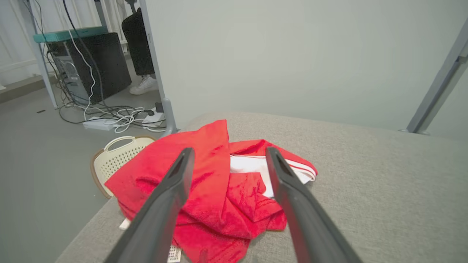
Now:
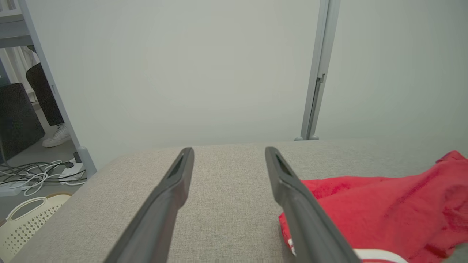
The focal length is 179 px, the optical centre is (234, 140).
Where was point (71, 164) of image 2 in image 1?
[152, 112]
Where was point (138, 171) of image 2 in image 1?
[232, 131]
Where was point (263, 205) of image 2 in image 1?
[404, 209]
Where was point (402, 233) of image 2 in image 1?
out of view
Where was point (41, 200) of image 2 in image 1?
[131, 139]
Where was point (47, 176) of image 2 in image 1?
[133, 119]
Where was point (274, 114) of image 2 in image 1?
[381, 94]
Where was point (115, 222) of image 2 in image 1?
hidden
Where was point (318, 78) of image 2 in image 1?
[459, 57]
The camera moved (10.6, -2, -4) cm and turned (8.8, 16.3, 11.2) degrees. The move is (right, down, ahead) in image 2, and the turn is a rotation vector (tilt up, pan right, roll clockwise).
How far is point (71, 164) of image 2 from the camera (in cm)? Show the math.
Same point in image 1: (152, 112)
Lens distortion: too large to triangulate
Depth ~ 103.6 cm
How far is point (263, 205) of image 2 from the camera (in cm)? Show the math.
Same point in image 1: (404, 209)
Lens distortion: too large to triangulate
Depth ~ 27.6 cm
